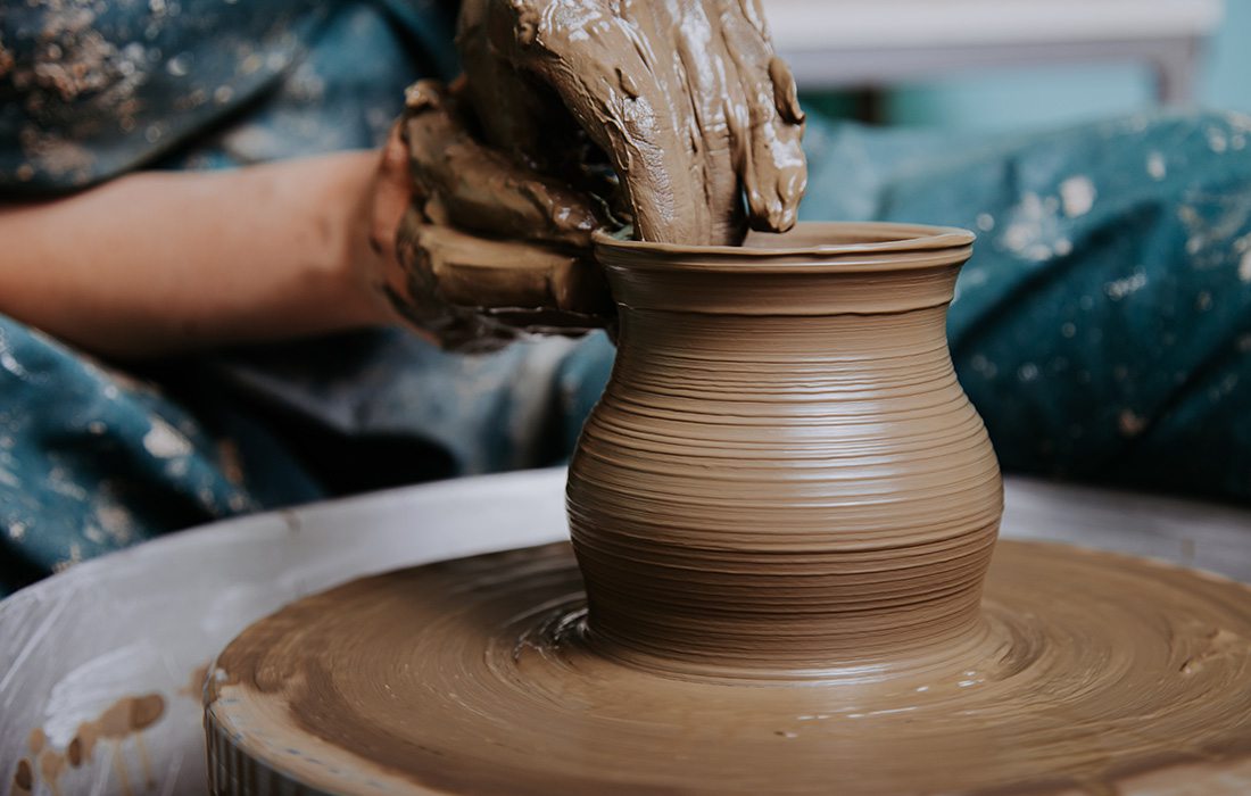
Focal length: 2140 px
(1) From this photo, how wide is the clay pot @ (786, 456), in m?
Solution: 0.140 m
(2) So how long's the pot rim @ (813, 251), in m?
Solution: 0.126 m
(3) How much distance separates the camera from the clay pot @ (786, 456), in m?
Solution: 0.703 m
(4) Say how far the clay pot @ (786, 456) is from the pot rim @ (813, 251). Answer in m.
Solution: 0.068 m
